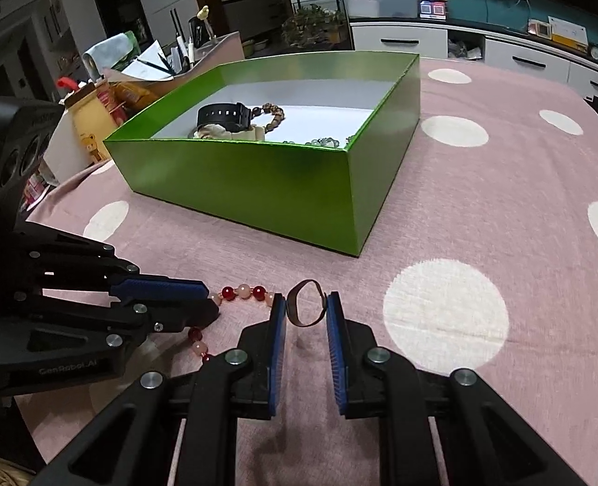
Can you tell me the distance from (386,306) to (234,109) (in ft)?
0.670

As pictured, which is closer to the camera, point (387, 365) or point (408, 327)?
point (387, 365)

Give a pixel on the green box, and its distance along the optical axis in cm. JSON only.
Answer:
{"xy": [243, 188], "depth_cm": 17.1}

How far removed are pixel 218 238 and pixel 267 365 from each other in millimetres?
142

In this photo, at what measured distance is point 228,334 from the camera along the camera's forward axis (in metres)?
0.154

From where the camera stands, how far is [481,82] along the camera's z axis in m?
0.324

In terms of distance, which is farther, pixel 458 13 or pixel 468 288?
pixel 458 13

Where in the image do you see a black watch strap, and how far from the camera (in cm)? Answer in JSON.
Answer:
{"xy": [224, 116], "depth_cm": 23.1}

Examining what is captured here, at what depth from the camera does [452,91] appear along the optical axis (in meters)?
0.310

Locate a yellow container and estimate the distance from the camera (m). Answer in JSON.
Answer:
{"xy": [90, 123], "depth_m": 0.345}

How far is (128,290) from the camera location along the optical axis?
0.134m

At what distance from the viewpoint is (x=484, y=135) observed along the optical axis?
23.0 cm

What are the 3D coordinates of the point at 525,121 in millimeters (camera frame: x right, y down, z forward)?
(270, -142, 237)

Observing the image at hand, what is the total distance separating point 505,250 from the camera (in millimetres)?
147

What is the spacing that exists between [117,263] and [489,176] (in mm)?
275

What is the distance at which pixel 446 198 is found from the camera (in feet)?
0.611

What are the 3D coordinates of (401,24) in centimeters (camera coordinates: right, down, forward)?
(59.6, -127.8, 123.6)

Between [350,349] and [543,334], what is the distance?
0.119 m

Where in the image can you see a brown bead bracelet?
(273, 111)

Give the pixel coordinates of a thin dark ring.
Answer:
(312, 283)

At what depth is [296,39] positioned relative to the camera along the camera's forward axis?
1.628 metres

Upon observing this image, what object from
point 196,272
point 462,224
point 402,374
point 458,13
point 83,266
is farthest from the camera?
point 458,13
